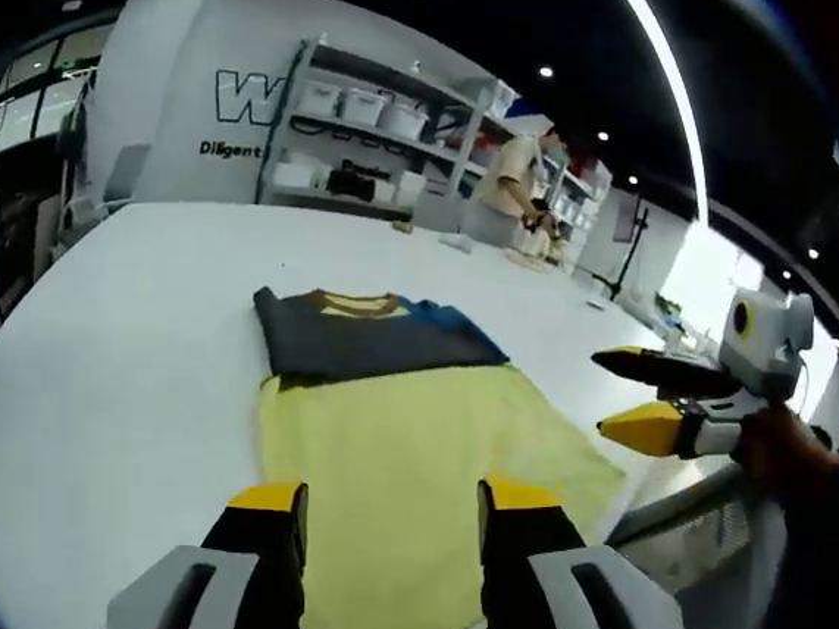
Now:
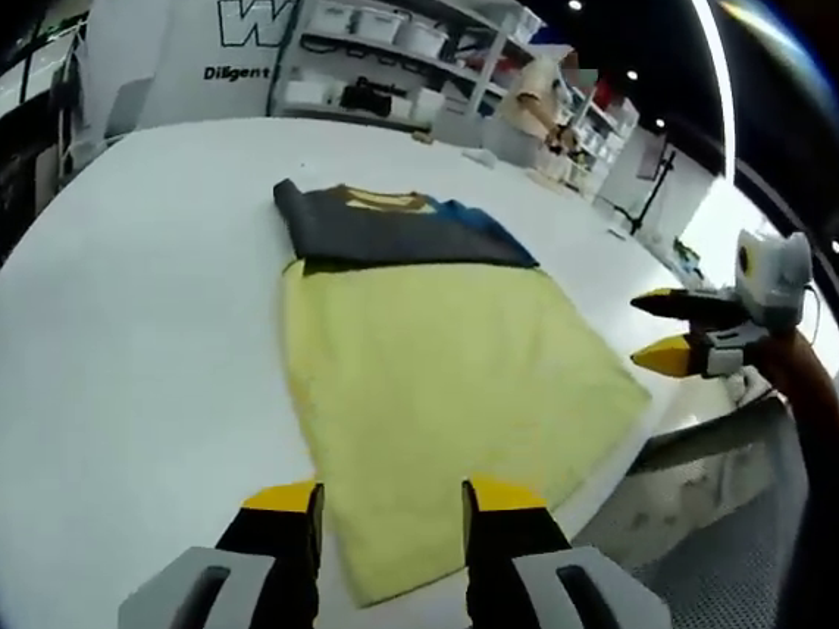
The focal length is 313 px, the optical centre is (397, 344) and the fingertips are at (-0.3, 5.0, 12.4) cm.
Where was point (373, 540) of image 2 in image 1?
[342, 628]
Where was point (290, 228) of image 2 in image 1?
[267, 341]
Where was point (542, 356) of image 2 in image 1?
[516, 454]
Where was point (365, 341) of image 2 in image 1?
[335, 457]
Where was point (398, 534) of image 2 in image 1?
[365, 623]
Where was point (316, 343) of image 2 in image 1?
[291, 461]
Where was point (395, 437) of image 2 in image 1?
[363, 543]
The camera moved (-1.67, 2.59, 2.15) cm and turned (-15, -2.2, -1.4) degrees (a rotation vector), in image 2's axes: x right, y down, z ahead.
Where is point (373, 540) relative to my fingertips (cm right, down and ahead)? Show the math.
In image 1: (342, 628)
Lens distortion: too large to triangulate
Depth ≈ 13.2 cm
Right of the camera ≈ -1.2 cm
Down from the camera ≈ 9.6 cm
From the fingertips = (right, down, depth) − fingertips = (-1.2, 9.6, 13.2) − (-0.3, 5.0, 12.4) = (-0.9, 4.6, 0.8) cm
Would the fingertips close on that exact spot? no
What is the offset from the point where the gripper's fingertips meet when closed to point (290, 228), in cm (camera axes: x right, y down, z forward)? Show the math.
In image 1: (267, 341)
Lens distortion: too large to triangulate
Depth ≈ 26.4 cm
Right of the camera ≈ -10.0 cm
Down from the camera ≈ -10.8 cm
From the fingertips = (right, down, depth) − fingertips = (-10.0, -10.8, 26.4) − (-0.3, 5.0, 12.4) = (-9.7, -15.8, 14.0) cm
Would the fingertips close on that exact spot? no
